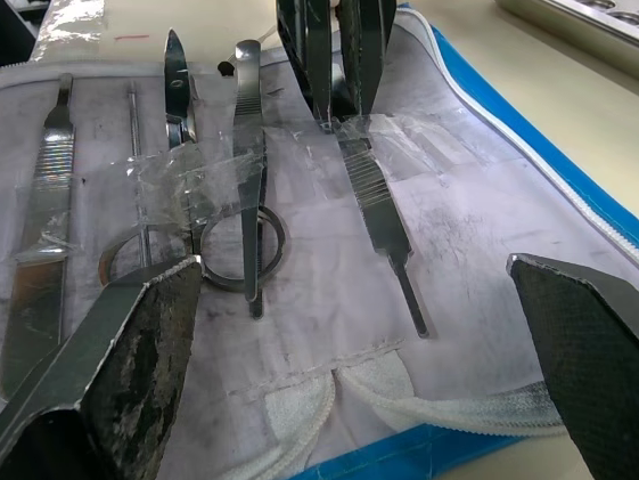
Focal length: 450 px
depth of the spot at pixel (440, 351)
I need it in m. Roughly is fine. Digits only.
Answer:
0.09
Please tell me the depth of the spot at pixel (161, 431) as seen from the camera. I need it in m. Roughly is fine. Digits only.
Answer:
0.07
Give me the depth of the spot at pixel (391, 439). I need it in m. Roughly is fine. Digits only.
Answer:
0.08
The spot at pixel (504, 114): more than 0.1 metres from the lens or not?
Answer:
Yes.
